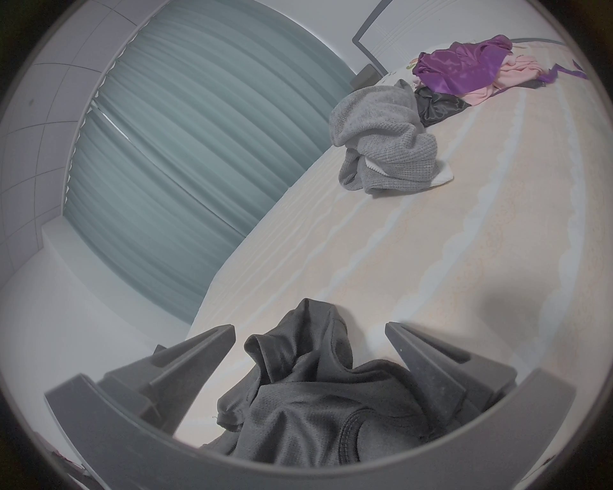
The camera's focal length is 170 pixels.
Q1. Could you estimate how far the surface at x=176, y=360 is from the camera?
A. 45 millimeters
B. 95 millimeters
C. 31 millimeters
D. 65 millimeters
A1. A. 45 millimeters

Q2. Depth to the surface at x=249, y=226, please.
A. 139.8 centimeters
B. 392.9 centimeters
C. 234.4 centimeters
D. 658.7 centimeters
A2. A. 139.8 centimeters

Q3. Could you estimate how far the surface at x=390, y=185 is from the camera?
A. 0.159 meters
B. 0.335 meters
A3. A. 0.159 meters

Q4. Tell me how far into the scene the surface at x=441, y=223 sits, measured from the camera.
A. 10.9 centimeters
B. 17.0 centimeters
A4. A. 10.9 centimeters

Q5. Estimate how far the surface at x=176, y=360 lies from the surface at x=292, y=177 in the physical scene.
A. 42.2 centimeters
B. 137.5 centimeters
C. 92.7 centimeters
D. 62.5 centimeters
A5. B. 137.5 centimeters

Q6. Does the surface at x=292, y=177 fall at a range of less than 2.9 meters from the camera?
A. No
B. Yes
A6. B. Yes

